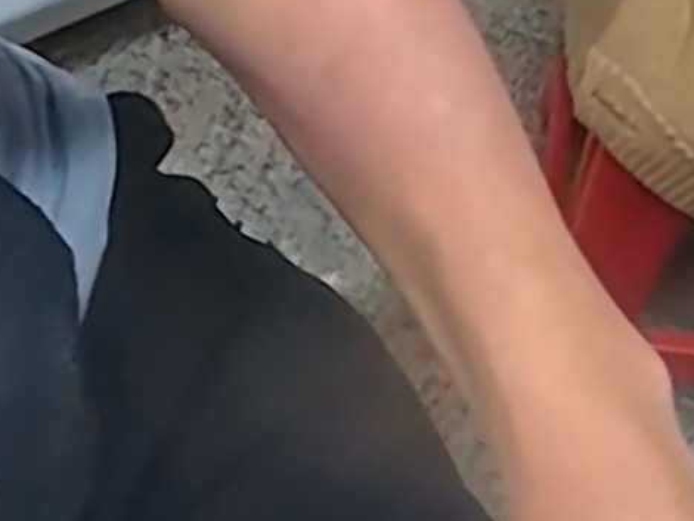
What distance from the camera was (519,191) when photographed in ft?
0.989

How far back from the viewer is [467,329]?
288 millimetres

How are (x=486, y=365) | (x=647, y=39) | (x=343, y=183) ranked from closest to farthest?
(x=486, y=365) → (x=343, y=183) → (x=647, y=39)

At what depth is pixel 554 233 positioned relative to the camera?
30.1 cm

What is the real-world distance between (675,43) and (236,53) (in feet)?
1.233

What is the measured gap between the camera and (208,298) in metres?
0.457

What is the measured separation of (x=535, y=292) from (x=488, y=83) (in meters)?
0.068

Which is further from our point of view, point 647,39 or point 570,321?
point 647,39

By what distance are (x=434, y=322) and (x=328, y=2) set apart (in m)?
0.098

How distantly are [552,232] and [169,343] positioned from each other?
0.191 meters

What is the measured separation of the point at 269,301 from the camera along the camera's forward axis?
18.35 inches

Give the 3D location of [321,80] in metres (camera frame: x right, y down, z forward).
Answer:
(-0.007, -0.052, 0.317)

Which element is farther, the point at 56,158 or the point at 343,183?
the point at 56,158

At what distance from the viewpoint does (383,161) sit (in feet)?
1.004

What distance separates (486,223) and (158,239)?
0.206 m

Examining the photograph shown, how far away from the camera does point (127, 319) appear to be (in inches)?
17.28

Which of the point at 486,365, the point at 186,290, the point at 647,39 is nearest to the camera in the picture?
the point at 486,365

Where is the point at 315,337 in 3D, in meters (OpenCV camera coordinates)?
(-0.013, 0.031, 0.464)

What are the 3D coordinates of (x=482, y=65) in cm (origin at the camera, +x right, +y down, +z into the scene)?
(4.0, -5.8, 32.0)

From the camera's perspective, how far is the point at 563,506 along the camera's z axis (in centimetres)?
26.7

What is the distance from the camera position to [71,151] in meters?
0.476

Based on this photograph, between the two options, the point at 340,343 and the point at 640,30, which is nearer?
the point at 340,343

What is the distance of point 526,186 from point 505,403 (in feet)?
0.207
